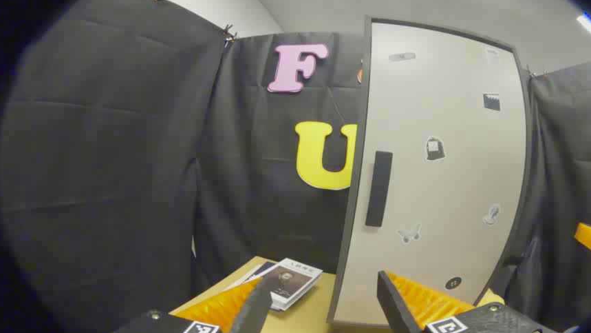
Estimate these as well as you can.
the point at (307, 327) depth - 22.1 inches.
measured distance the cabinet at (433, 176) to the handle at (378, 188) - 4.7 inches.
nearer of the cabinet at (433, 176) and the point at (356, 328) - The cabinet at (433, 176).
